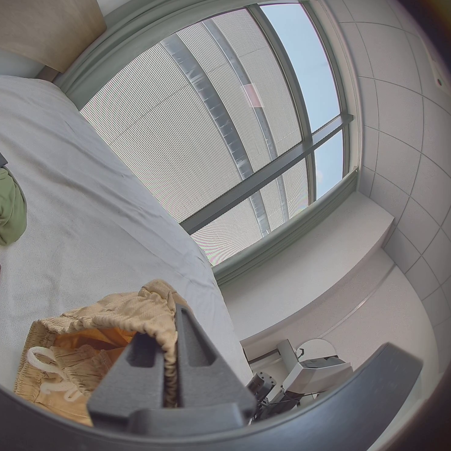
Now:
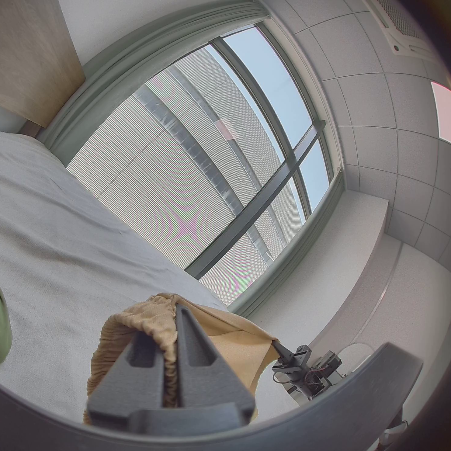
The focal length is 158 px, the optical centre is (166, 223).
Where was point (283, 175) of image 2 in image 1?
[296, 155]
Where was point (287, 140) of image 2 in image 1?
[307, 123]
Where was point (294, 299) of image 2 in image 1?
[277, 276]
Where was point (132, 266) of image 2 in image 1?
[127, 203]
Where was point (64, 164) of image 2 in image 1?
[78, 108]
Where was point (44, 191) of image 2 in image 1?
[59, 131]
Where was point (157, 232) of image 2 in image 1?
[160, 182]
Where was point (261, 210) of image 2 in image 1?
[266, 183]
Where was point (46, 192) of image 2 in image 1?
[61, 132]
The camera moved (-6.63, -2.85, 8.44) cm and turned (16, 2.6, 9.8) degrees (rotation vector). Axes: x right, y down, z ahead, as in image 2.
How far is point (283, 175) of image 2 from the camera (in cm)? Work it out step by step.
In image 1: (296, 155)
Lens distortion: too large to triangulate
Depth by eye ≈ 134.5 cm
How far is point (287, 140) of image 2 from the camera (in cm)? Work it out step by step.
In image 1: (307, 123)
Lens distortion: too large to triangulate
Depth by eye ≈ 129.9 cm
